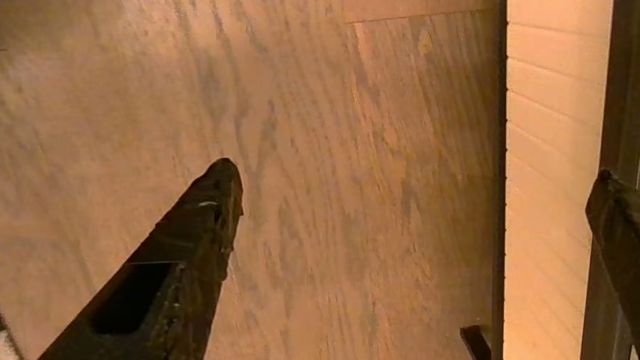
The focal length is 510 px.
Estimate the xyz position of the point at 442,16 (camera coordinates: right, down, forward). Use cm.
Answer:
(10.7, -14.1, 43.6)

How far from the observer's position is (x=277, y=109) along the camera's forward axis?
0.45m

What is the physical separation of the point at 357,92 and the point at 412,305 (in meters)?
0.23

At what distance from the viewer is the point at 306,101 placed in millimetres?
447

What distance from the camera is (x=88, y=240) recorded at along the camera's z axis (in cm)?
46.6

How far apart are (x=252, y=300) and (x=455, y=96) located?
0.909 feet

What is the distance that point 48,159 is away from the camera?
441 millimetres

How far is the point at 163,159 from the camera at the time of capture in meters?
0.45

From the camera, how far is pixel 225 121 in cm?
44.6

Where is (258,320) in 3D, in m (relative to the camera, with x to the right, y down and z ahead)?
(-0.061, 0.142, 0.509)

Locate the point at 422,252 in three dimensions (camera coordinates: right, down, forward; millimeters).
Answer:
(105, 74, 502)

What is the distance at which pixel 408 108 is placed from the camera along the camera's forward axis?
456 millimetres

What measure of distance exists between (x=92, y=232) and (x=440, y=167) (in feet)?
1.05

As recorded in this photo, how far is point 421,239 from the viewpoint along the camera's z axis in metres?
0.50

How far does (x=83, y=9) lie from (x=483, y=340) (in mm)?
481

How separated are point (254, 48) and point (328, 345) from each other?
1.006ft

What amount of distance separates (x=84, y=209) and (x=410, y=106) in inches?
11.82

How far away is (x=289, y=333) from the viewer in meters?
0.52
